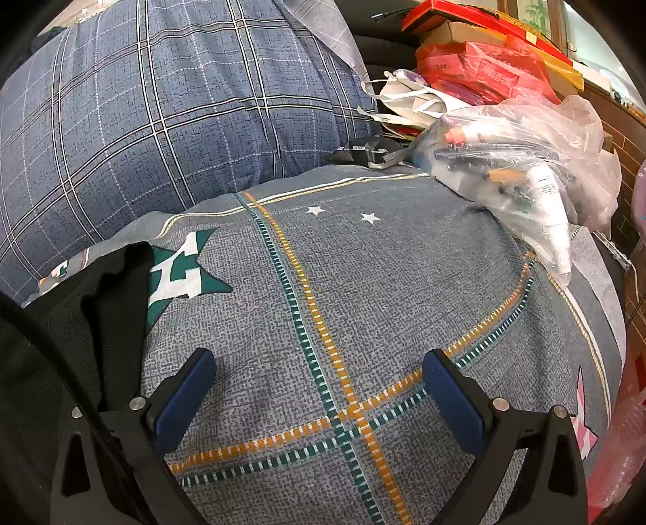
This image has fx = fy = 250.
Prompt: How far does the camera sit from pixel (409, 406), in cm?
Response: Around 9.5 cm.

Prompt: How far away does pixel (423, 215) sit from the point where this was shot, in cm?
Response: Around 20.3 cm.

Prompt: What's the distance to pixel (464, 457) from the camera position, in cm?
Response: Around 7.3 cm.

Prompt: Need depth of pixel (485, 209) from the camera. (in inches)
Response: Around 8.2 in.

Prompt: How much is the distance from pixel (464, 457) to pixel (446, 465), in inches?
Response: Around 0.4 in.

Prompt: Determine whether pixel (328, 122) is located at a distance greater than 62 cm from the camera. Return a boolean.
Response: False

